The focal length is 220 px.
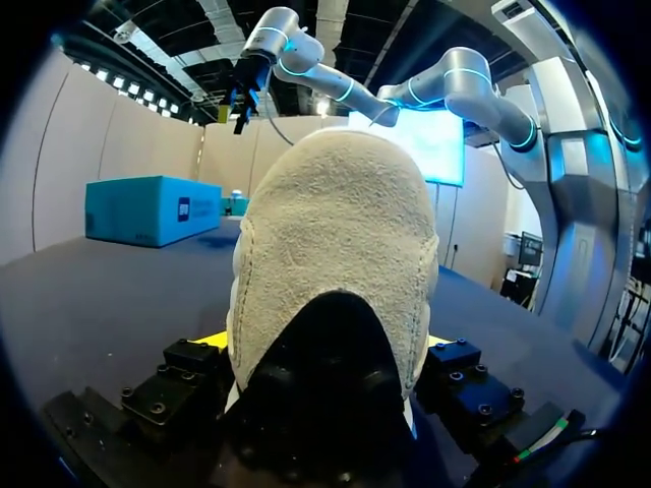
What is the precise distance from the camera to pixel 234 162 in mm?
2301

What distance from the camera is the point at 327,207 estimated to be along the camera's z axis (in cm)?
7.0

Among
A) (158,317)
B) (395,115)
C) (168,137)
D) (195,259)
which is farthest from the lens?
(168,137)

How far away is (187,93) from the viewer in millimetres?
3429

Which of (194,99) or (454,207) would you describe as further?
(194,99)

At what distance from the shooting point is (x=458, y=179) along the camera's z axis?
131.2 centimetres

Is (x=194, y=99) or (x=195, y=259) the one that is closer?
(x=195, y=259)

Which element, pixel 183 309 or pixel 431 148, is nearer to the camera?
pixel 183 309

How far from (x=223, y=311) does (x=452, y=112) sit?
0.58 metres

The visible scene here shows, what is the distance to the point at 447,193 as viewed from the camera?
6.812ft

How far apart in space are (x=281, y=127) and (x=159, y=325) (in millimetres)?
2499

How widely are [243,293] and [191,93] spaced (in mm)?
6077

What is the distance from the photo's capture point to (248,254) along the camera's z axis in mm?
70

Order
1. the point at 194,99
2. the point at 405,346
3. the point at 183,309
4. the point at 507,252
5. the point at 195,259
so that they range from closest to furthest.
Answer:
the point at 405,346, the point at 183,309, the point at 195,259, the point at 507,252, the point at 194,99

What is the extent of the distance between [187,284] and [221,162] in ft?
8.67

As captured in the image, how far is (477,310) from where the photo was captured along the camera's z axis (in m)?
0.23

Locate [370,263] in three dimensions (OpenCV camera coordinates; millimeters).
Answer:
(15, 5, 67)

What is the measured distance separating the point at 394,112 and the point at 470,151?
209.4 centimetres

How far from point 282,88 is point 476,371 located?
5.43 m

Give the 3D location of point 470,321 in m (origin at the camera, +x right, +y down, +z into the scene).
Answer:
(0.171, 0.085, 0.198)

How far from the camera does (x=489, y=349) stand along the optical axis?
5.57 inches

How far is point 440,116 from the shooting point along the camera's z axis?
1.30 meters

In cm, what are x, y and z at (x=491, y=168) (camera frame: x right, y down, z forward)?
(207.1, -99.5, 191.5)
